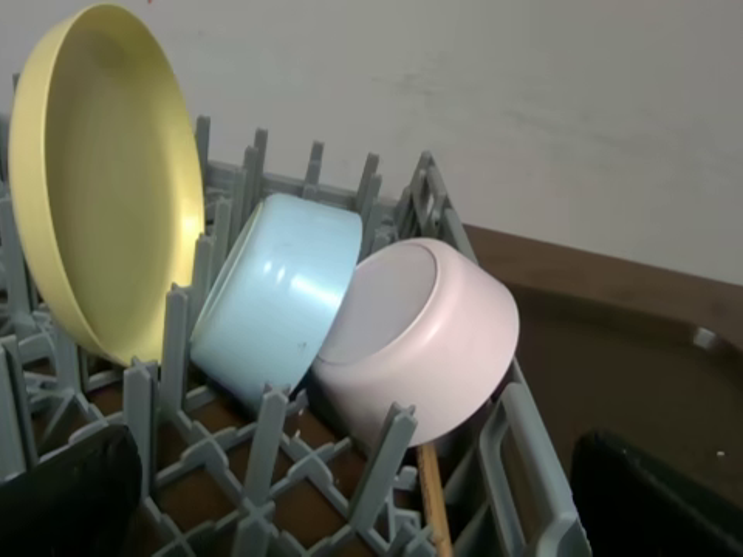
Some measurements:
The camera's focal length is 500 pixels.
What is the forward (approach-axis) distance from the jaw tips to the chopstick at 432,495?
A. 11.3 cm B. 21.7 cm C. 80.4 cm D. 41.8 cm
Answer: A
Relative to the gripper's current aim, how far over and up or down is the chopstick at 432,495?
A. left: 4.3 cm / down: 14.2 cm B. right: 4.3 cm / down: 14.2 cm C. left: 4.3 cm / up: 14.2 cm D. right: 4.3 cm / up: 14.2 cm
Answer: B
